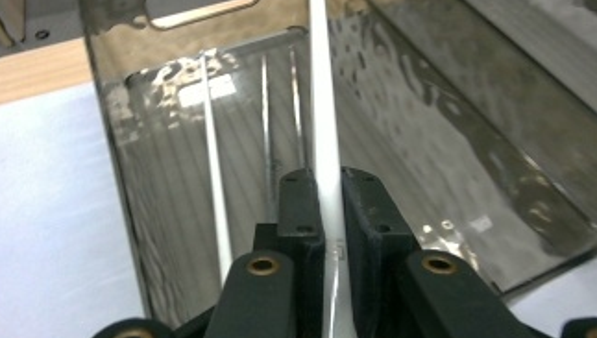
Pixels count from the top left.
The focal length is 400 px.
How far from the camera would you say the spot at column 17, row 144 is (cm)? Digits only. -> 26.8
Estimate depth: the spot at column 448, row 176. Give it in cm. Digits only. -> 21.3
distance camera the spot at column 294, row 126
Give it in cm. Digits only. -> 27.1
